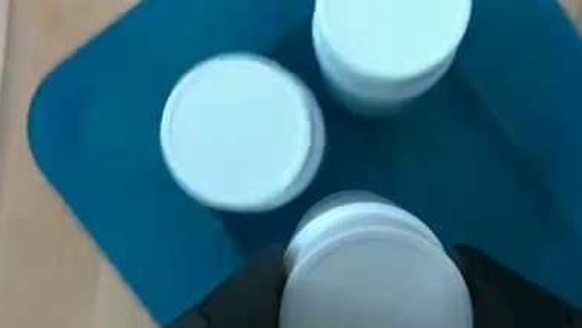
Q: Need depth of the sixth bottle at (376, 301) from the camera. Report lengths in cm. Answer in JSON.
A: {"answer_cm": 8.6}
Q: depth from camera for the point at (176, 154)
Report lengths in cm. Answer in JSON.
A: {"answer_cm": 11.6}
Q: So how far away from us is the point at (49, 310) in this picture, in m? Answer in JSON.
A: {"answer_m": 0.198}
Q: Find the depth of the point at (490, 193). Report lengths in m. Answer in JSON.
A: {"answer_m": 0.178}
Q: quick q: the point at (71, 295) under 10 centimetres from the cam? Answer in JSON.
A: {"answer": false}
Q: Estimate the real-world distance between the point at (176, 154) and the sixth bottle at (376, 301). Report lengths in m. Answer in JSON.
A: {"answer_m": 0.058}
